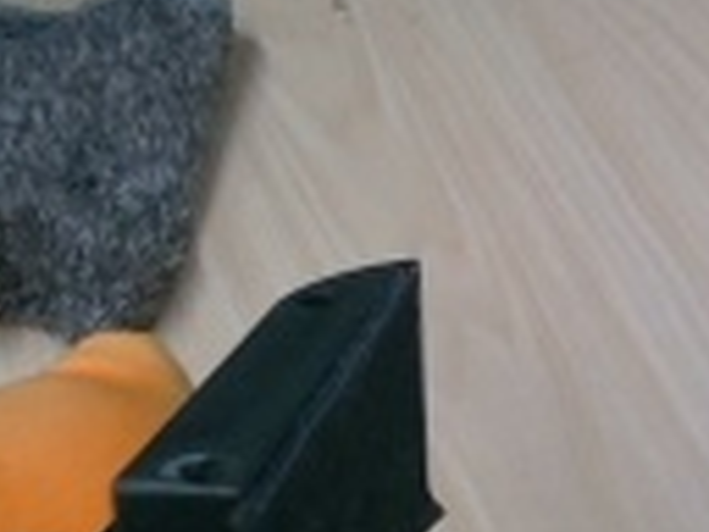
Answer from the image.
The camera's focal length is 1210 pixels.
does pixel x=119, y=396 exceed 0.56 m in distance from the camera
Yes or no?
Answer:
No
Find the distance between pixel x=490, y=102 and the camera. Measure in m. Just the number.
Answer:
0.429
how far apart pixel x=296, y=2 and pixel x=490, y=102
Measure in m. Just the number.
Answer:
0.100
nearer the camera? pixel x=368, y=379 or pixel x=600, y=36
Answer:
pixel x=368, y=379
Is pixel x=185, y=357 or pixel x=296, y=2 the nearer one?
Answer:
pixel x=185, y=357
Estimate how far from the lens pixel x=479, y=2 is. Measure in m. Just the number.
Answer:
0.468
